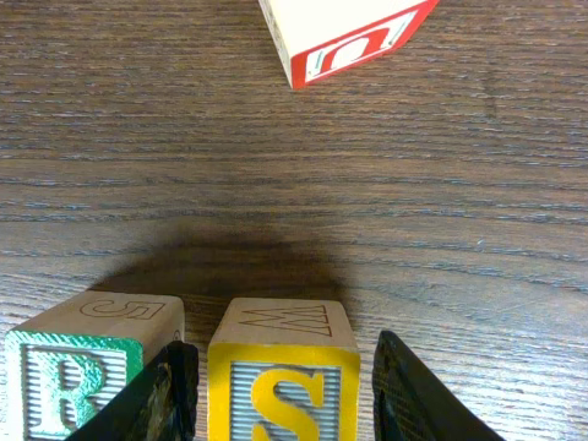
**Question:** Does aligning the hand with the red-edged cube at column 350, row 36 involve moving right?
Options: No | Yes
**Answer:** Yes

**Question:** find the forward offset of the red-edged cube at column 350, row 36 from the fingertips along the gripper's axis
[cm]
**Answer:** 1.5 cm

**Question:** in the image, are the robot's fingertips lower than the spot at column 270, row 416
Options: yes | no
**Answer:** no

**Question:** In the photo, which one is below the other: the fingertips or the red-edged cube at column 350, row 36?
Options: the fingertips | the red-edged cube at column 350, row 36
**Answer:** the fingertips

